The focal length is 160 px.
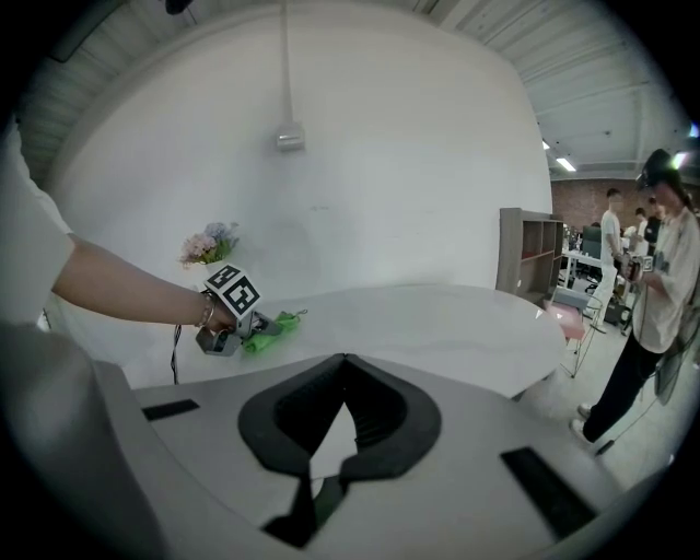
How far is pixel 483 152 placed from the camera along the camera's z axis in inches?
22.97

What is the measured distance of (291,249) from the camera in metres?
0.560

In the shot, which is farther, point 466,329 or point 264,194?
point 264,194

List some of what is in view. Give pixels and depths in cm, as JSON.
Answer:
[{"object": "cloth", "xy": [260, 341], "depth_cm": 32.0}]

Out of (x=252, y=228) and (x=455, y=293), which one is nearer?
(x=455, y=293)

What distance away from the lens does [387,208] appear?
22.97 inches

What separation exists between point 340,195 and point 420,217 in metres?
0.327

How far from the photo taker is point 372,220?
58.5 centimetres

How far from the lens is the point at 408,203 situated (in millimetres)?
593

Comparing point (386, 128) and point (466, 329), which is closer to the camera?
point (466, 329)

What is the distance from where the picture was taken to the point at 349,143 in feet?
1.640

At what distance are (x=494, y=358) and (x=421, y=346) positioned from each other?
5.37 inches

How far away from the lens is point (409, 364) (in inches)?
9.79

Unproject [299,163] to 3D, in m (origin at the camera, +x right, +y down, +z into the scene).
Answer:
(-0.170, -0.388, 0.491)

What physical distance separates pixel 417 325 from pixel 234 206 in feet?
2.212

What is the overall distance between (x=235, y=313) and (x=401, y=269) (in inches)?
22.96

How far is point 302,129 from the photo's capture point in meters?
0.431

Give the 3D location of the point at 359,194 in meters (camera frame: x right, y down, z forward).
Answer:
(0.038, -0.294, 0.553)
